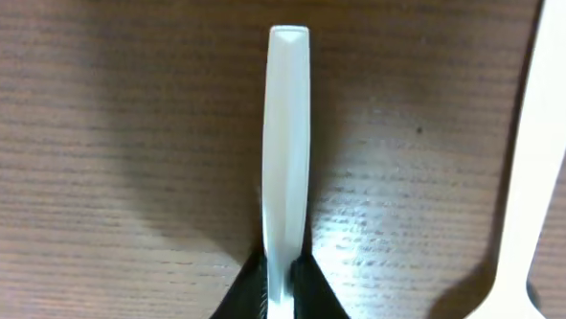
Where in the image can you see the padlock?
not in view
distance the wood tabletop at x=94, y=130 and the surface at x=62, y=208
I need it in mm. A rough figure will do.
28
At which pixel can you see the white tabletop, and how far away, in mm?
white tabletop not visible
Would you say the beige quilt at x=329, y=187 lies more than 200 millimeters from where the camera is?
can't see any beige quilt
